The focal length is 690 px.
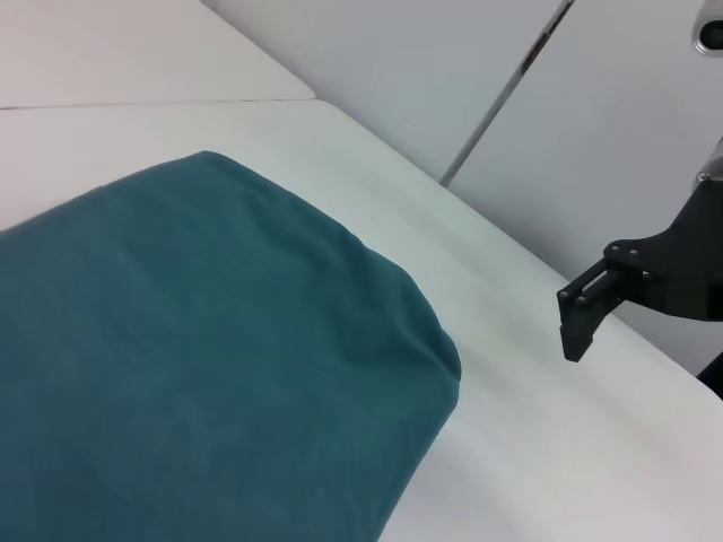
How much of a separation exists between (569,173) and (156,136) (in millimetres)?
469

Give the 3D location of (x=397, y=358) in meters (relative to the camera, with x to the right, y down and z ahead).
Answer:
(0.028, 0.054, 0.452)

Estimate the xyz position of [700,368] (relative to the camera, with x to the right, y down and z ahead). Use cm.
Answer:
(39.2, 10.5, 78.6)

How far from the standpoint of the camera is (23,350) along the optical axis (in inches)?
11.91

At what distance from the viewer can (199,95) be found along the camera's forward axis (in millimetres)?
650

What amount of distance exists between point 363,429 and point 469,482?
0.237 ft

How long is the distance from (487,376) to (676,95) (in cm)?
41.1

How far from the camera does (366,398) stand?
406 millimetres

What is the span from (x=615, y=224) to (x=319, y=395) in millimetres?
521

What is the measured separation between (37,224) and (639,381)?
546 millimetres

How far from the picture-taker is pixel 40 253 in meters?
0.36

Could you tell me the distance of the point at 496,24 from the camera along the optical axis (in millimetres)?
769

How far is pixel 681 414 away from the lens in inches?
25.81

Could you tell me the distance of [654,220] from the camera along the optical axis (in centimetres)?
76.3

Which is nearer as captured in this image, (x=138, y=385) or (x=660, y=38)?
(x=138, y=385)

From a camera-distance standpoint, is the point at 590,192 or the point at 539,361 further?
the point at 590,192

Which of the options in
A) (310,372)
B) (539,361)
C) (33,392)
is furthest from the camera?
(539,361)

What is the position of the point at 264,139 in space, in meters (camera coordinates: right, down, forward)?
(-0.084, -0.129, 0.650)

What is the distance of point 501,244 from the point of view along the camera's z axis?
0.78m

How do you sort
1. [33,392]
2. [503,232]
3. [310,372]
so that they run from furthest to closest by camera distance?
[503,232]
[310,372]
[33,392]

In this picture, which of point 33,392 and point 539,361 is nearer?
point 33,392

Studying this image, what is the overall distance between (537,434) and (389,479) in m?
0.16

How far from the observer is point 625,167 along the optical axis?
76.1 cm
